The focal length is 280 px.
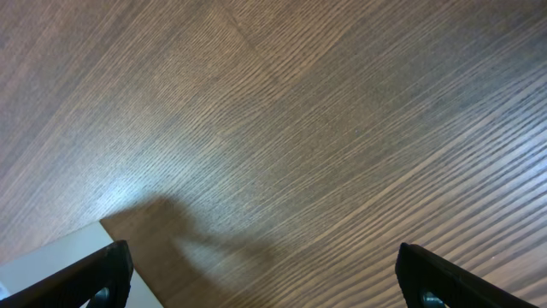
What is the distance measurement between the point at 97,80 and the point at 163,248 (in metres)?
0.19

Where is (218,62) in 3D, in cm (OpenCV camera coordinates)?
(-4.8, -8.3, 25.3)

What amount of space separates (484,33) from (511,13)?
0.02 metres

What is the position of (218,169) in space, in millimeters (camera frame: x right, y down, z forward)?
(-50, 16, 266)

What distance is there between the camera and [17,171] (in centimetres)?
32.1

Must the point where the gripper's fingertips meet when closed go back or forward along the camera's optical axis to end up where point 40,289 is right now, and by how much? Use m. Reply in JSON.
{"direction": "back", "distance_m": 0.034}

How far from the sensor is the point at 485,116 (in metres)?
0.21

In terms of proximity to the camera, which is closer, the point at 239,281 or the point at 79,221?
the point at 239,281

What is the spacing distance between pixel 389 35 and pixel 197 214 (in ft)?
0.77

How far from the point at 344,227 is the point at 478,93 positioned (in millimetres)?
151

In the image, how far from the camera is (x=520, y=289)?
0.732 ft

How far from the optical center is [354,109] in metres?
0.23

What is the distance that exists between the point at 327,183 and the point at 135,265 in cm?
22.8

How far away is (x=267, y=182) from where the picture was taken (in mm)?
257

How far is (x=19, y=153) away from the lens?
0.32 metres

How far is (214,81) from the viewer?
0.26 meters

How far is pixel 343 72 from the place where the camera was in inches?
9.08

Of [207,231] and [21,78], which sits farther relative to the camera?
[21,78]

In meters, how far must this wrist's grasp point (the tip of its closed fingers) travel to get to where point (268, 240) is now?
0.18

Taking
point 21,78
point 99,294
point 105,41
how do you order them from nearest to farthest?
point 99,294 → point 105,41 → point 21,78

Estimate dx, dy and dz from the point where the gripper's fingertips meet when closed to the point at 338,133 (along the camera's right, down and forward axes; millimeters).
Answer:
(58, -51, 143)

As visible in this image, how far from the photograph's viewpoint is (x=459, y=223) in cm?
22.6

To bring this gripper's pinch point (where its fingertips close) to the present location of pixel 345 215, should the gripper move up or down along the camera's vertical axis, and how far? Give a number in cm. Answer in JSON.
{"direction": "down", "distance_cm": 2.0}

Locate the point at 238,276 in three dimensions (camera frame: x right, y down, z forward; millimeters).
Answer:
(-32, 124, 276)

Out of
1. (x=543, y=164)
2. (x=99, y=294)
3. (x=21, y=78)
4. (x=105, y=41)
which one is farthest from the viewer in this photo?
(x=21, y=78)

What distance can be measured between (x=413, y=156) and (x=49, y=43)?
1.227ft

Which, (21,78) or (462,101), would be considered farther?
(21,78)
